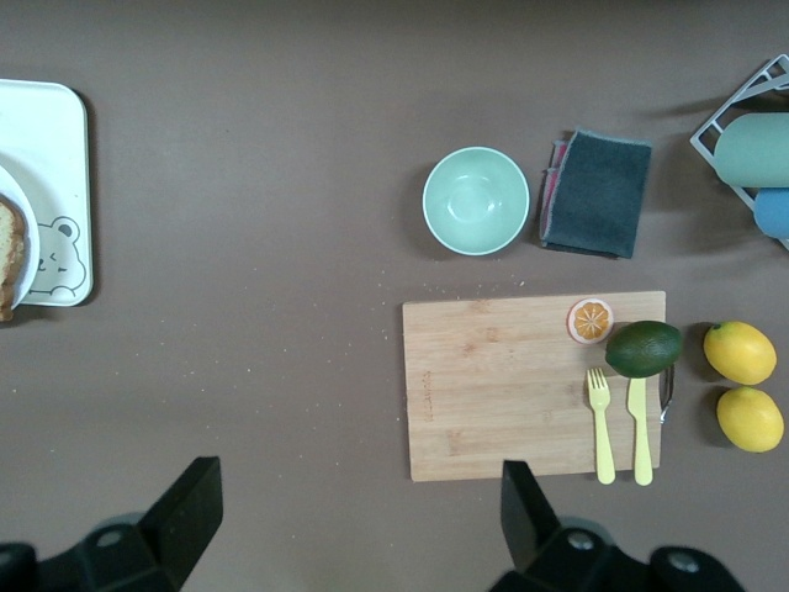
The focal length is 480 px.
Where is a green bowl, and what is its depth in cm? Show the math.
Location: (475, 197)
Edges: (475, 147), (475, 254)
Span in the image = 254 - 147 = 107 px
True span ~ 12.0 cm
Distance from the camera = focal length * true span / span in the image = 480 * 12.0 / 107 = 53.8 cm
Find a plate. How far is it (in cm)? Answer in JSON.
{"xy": [9, 188], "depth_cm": 56.3}
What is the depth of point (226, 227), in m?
0.590
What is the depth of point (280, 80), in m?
0.565
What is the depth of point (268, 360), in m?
0.615
